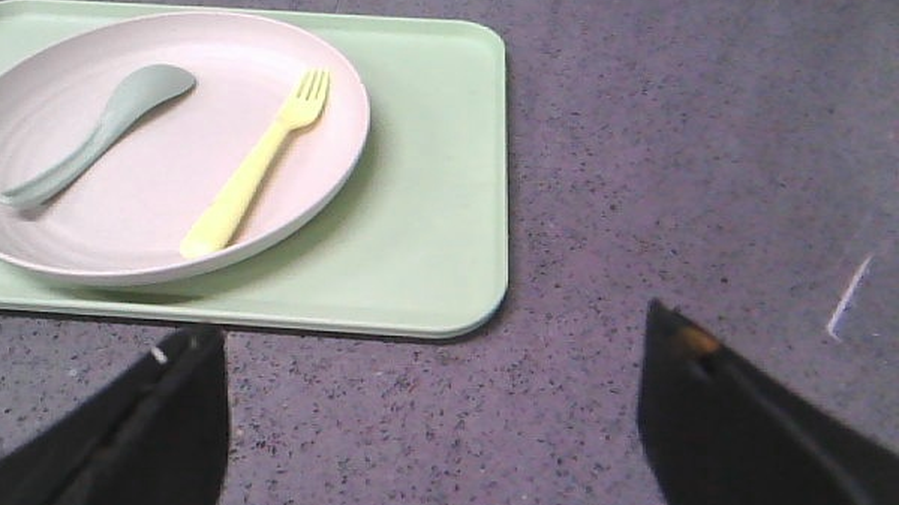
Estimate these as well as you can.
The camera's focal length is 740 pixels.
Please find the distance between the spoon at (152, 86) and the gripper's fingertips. Approximately 384 millimeters.
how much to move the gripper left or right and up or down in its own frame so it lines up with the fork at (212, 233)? Move the gripper 109 millimeters left and 90 millimeters down.
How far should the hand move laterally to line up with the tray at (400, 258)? Close to 12 millimeters left.
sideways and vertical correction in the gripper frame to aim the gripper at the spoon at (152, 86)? You'd move 166 millimeters left and 37 millimeters down.
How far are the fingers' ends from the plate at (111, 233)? approx 315 millimeters
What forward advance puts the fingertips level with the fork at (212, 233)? That'd be 246 millimeters.
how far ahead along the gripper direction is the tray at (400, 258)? Around 238 millimeters forward.
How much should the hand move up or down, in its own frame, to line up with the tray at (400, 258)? In the end effector's frame, the vertical correction needed to align with the tray at (400, 258) is 100 millimeters down.
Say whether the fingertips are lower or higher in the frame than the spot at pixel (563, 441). The fingertips are higher in the frame.
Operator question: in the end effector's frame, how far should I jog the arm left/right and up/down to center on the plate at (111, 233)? Move 163 millimeters left and 94 millimeters down.
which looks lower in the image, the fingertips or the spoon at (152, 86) In the image, the fingertips appear lower than the spoon at (152, 86).
